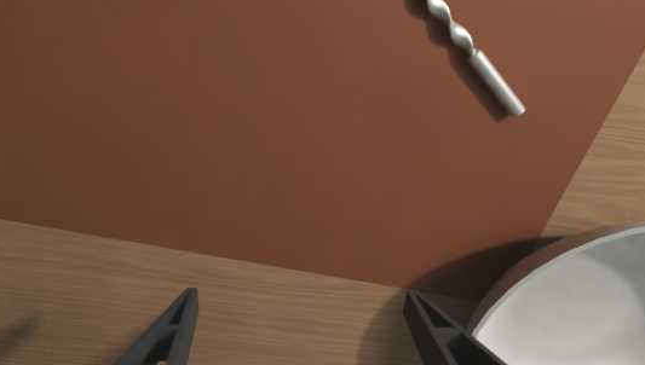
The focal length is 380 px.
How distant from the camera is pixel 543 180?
0.22 m

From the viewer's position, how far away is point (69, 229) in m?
0.20

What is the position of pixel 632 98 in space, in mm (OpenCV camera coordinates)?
(143, -41, 206)

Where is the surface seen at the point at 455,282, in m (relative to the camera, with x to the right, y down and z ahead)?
(0.075, 0.059, 0.243)

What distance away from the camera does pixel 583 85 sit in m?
0.20

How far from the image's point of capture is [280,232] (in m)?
0.21

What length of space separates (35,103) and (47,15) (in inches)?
1.70

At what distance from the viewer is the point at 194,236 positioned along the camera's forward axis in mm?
209

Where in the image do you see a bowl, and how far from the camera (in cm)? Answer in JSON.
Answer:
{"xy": [640, 326], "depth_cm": 26.4}

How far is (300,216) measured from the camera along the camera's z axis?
0.694 feet

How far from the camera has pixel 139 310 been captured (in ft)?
0.74

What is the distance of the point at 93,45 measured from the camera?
16.0 cm
